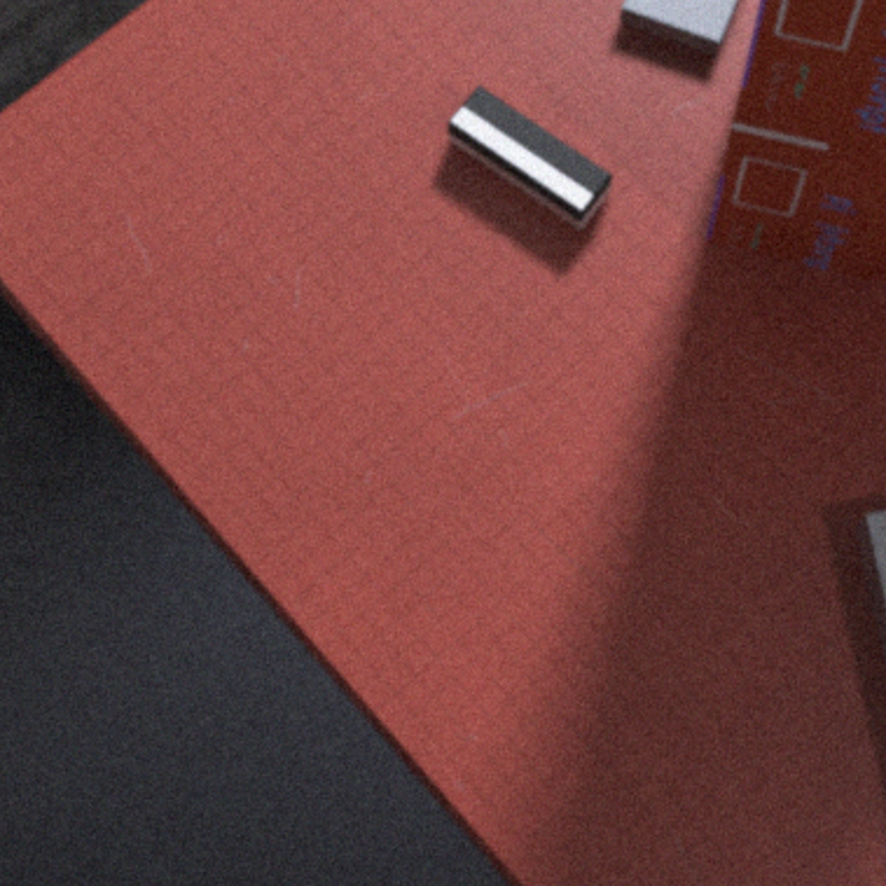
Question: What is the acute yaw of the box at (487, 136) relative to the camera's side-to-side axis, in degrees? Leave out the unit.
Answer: 37

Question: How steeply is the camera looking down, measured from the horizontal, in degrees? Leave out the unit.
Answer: 74

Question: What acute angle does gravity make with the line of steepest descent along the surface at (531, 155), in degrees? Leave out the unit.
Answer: 90

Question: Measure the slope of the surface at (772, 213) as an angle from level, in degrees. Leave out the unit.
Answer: 90

